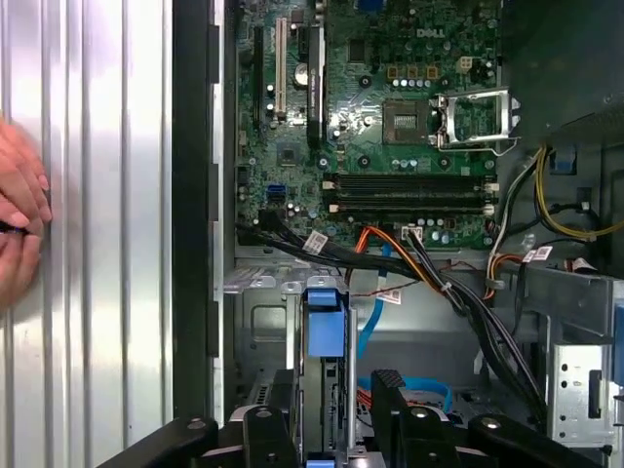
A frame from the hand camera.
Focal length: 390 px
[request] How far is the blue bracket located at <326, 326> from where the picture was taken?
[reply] The blue bracket located at <326, 326> sits about 0.228 meters away.
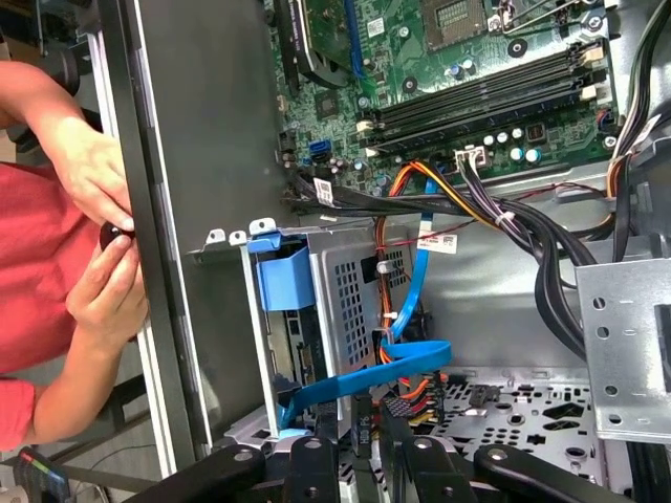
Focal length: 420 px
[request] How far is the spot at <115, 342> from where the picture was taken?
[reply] The spot at <115, 342> sits about 0.531 meters away.
